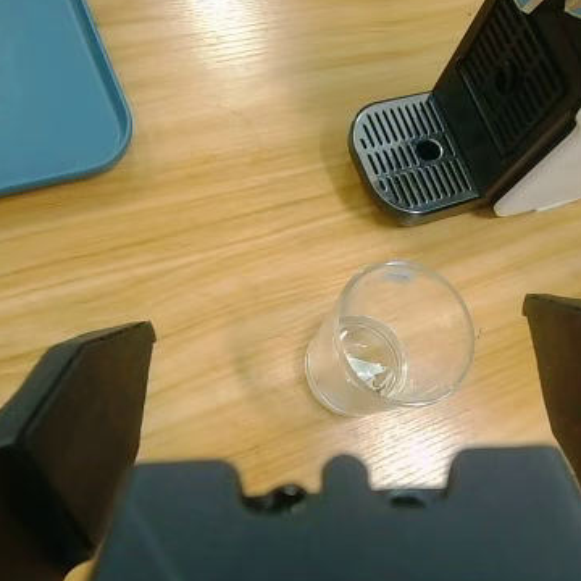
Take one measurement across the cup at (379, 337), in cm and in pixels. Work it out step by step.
Actual span: about 9.6 cm
Edge pixels: (306, 349), (472, 323)
Apparent span = sqrt((472 - 306)^2 + (349 - 323)^2) = 168 px
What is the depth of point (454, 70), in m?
0.306
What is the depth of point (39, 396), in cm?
7.9
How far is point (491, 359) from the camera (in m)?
0.329
